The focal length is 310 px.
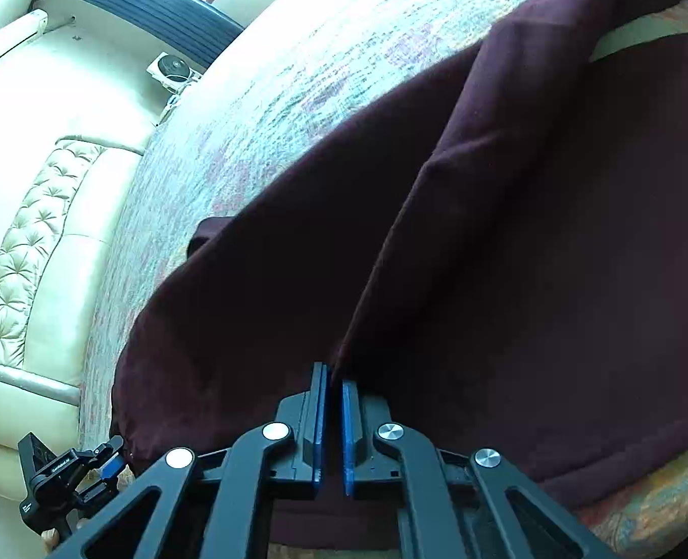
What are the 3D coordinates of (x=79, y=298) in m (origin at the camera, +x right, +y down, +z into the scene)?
(-0.963, 0.057, 0.809)

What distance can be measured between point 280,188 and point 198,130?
1.567 ft

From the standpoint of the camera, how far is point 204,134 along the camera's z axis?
414mm

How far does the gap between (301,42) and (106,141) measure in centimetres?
153.9

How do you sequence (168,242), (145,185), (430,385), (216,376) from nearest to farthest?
(430,385) < (216,376) < (168,242) < (145,185)

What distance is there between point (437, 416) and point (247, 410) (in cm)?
10.1

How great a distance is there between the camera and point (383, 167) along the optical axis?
0.412 feet

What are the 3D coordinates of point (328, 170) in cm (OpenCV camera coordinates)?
(-0.7, -4.9, 13.1)

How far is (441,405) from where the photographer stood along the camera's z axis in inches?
3.98

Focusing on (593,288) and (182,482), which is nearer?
(182,482)

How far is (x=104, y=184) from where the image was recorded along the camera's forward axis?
1.078 m

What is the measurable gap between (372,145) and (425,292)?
0.222ft

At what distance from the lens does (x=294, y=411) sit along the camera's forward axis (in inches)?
3.56

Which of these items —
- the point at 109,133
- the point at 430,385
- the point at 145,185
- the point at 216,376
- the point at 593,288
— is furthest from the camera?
the point at 109,133

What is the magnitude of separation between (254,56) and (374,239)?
22.53 inches

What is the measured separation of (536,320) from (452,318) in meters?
0.031

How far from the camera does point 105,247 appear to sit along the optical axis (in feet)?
3.188

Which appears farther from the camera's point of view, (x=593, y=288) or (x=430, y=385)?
(x=430, y=385)

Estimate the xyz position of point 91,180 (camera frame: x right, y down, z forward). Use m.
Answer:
(-1.200, -0.494, 1.043)

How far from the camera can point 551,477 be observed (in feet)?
0.217

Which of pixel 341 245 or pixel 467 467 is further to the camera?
pixel 341 245

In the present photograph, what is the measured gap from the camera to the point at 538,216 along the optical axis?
0.309 ft

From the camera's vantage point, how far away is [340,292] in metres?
0.137
